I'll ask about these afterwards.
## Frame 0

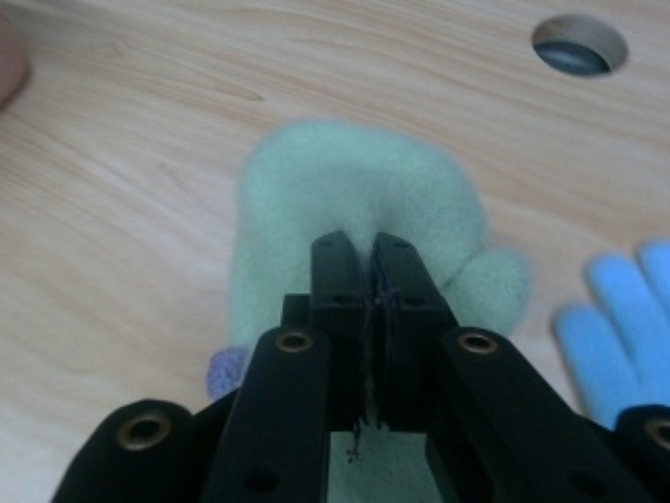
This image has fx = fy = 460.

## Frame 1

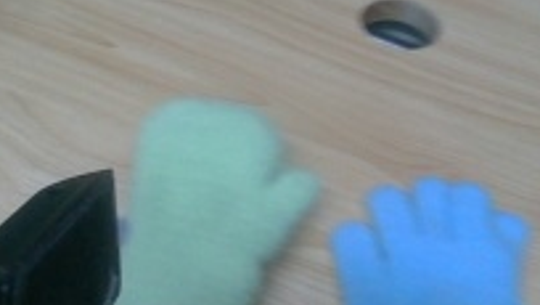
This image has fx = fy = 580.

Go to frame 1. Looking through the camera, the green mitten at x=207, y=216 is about 24.3 centimeters away.
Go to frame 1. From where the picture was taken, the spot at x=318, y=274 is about 24.9 centimeters away.
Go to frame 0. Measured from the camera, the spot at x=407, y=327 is 7.6 centimeters away.
